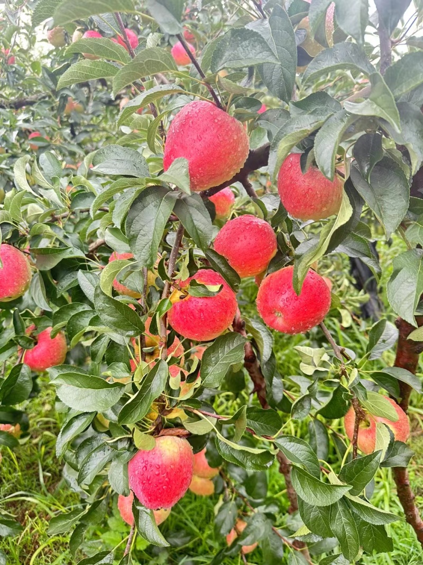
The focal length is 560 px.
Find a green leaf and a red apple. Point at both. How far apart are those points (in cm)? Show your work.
Green leaf: at (320, 244), depth ≈ 50.6 cm
Red apple: at (207, 144), depth ≈ 53.5 cm
Offset across the image ≈ 14.1 cm
Depth offset = 53.5 - 50.6 = 2.9 cm
Distance = √(offset across the image² + depth offset²) = √(14.1² + 2.9²) = 14.4 cm
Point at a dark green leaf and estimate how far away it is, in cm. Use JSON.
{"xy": [149, 223], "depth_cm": 52.5}
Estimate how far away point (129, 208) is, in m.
0.532
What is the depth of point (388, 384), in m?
0.727
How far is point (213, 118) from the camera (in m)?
0.542
